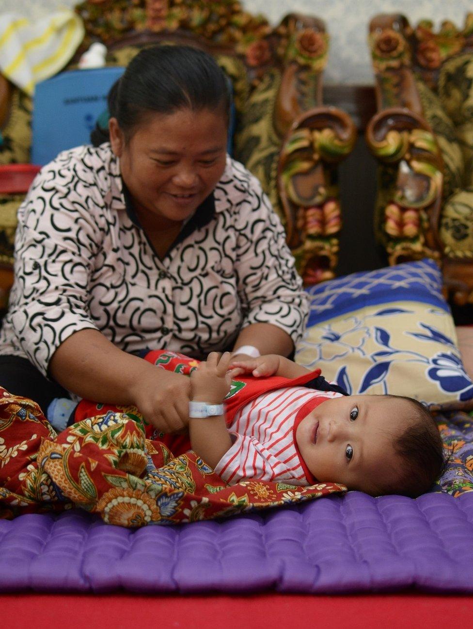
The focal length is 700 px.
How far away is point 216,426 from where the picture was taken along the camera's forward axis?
3.54 feet

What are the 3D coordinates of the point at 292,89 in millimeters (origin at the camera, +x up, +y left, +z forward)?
(781, -196, 2414)

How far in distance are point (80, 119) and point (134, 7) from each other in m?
0.60

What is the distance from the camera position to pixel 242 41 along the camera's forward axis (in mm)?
2693

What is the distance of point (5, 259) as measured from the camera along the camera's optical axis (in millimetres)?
2078

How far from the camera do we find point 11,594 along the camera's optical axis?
85 cm

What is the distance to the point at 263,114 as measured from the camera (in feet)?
8.08

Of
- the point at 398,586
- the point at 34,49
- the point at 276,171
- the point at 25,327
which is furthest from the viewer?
the point at 34,49

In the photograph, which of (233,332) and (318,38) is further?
(318,38)

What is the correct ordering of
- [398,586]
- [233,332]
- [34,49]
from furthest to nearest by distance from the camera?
[34,49], [233,332], [398,586]

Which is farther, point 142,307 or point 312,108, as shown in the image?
point 312,108

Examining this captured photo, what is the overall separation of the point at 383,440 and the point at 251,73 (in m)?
1.97

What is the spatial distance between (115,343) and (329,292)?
2.74ft

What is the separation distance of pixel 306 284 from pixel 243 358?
935 mm

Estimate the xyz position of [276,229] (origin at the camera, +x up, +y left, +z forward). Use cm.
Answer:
(19, -9, 156)

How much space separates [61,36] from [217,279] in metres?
1.68

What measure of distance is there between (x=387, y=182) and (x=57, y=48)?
1.36 metres

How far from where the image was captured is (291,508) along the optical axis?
1049 millimetres

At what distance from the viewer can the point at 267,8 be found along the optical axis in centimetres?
293

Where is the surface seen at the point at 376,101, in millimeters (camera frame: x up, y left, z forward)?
(851, -561, 2785)

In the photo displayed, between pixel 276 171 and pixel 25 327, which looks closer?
pixel 25 327

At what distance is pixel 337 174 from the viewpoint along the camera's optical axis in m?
2.21

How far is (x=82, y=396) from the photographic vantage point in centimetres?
122
